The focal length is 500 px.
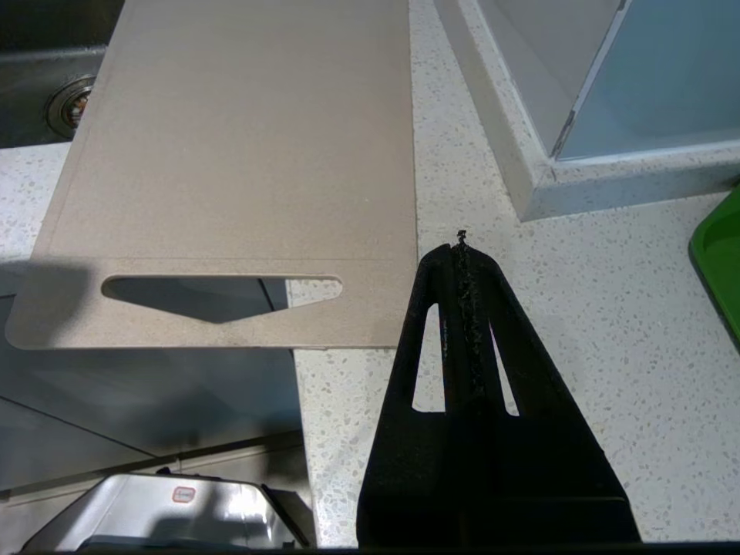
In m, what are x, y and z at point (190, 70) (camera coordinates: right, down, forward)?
(-0.148, -0.171, 0.423)

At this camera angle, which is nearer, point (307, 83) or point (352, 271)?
point (352, 271)

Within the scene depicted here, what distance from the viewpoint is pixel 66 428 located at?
2.497ft

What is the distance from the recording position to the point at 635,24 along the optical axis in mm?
236

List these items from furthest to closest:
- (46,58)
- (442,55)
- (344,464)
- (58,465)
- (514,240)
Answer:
(58,465)
(46,58)
(442,55)
(514,240)
(344,464)

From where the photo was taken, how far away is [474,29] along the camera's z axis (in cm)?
37.4

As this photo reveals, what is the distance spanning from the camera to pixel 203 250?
1.128 ft

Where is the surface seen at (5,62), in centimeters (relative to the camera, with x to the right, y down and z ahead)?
(-50.4, -29.9, 73.0)

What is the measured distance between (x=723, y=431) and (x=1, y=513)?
1.310 metres

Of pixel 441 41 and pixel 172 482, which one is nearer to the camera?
pixel 441 41

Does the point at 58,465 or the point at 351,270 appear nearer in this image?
the point at 351,270

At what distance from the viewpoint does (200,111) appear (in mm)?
402

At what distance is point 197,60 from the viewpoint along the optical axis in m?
0.429

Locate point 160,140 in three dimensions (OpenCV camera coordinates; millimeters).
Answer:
(-158, -104, 389)

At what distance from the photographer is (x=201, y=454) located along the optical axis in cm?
116.8

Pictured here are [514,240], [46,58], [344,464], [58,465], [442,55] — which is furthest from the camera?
[58,465]

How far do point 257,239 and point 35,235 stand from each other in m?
0.153

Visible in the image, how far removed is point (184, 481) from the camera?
0.872 metres

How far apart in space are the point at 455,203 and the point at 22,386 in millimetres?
534

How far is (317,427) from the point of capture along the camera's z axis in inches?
11.48

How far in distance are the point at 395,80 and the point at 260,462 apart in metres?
1.007

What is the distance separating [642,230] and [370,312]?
213 mm

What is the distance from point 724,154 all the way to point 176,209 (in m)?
0.393
